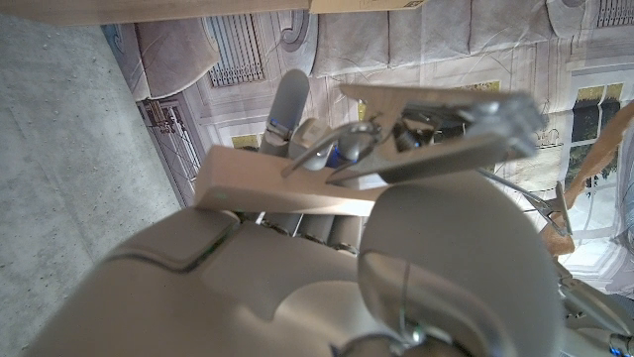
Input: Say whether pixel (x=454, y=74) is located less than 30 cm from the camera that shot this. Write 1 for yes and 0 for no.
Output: 0
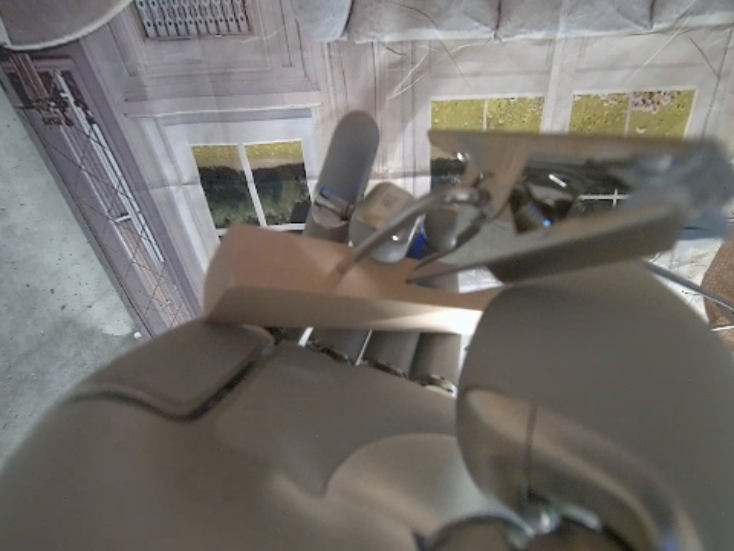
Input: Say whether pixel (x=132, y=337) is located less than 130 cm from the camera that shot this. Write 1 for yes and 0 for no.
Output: 1
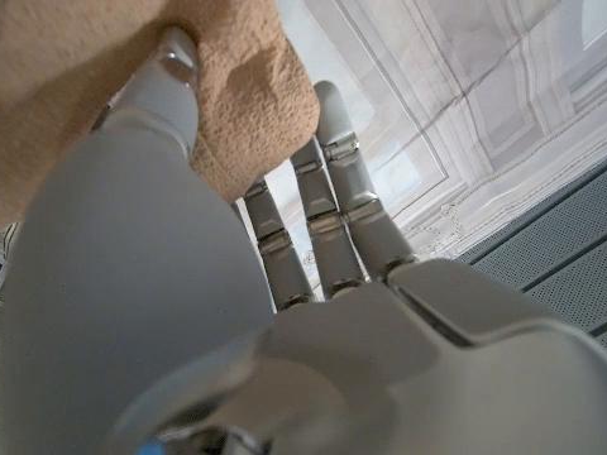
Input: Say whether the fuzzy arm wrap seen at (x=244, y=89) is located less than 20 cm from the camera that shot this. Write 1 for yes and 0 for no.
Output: 1
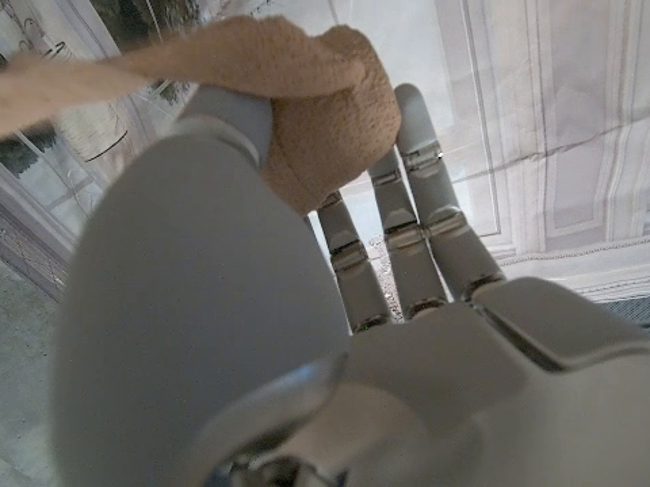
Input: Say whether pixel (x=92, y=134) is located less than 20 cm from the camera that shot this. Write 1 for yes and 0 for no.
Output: 0
